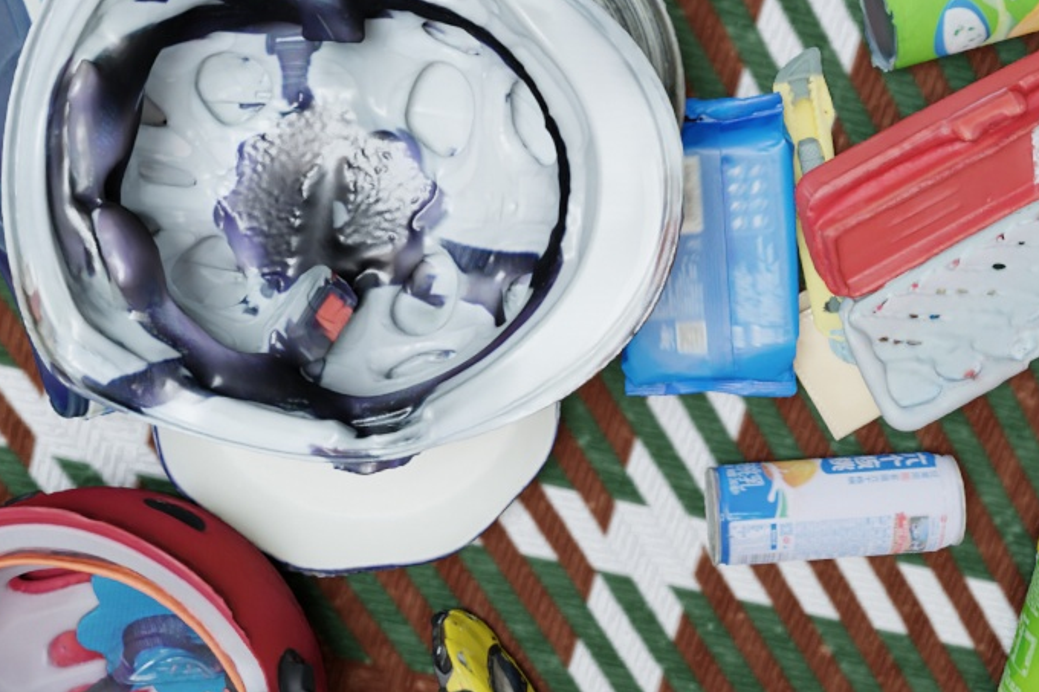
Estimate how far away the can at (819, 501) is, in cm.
75.5
